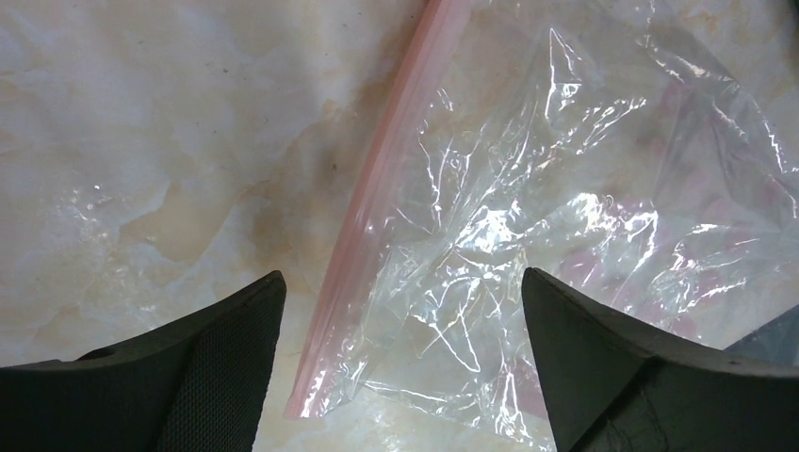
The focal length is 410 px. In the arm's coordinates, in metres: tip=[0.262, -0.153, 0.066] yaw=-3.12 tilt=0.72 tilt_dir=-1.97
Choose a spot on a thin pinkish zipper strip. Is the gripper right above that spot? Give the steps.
Thin pinkish zipper strip: at (377, 188)
Where the gripper would land: (369, 243)
Offset right in the image ≈ 0.005 m
Offset up in the image ≈ 0.027 m
Image right, in the arm's axes = (cos(yaw), sin(yaw)) = (cos(-3.12), sin(-3.12)) = (-1.000, -0.022)
Image up, in the arm's axes = (-sin(yaw), cos(yaw)) = (0.022, -1.000)
Move = offset right · image right + offset up · image up = 0.005 · (-1.000, -0.022) + 0.027 · (0.022, -1.000) = (-0.004, -0.027) m
Goal = tip + move = (0.262, -0.153) + (-0.004, -0.027) = (0.258, -0.180) m
Length of the move = √((-0.004)² + (-0.027)²) = 0.027 m
Lined up (within 0.02 m)? 0.027 ≥ 0.02, so no
